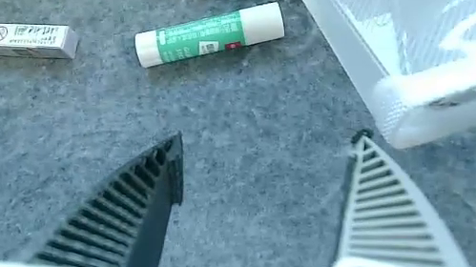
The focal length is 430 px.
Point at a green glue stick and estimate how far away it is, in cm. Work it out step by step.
Position in the image: (253, 25)
Edges: (137, 52), (281, 19)
Span in pixels = sqrt((281 - 137)**2 + (52 - 19)**2) = 148 px
Physical span ~ 7.7 cm
Distance from the camera = focal length * physical span / span in pixels = 430 * 7.7 / 148 = 22.4 cm
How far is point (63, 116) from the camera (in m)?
0.239
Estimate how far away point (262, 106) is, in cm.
22.5
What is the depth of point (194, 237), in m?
0.209
